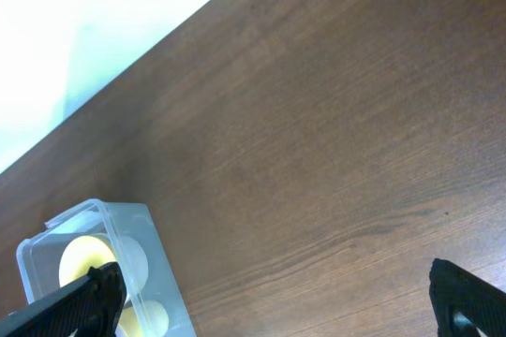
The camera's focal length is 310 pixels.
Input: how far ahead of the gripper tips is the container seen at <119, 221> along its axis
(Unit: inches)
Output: 10.8 in.
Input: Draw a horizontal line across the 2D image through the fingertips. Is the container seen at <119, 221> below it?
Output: No.
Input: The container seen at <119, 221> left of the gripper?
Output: Yes.
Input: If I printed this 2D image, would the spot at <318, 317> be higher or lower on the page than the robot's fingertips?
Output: Lower.
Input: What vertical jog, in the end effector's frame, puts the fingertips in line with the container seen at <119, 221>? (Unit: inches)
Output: 6.6 in down.
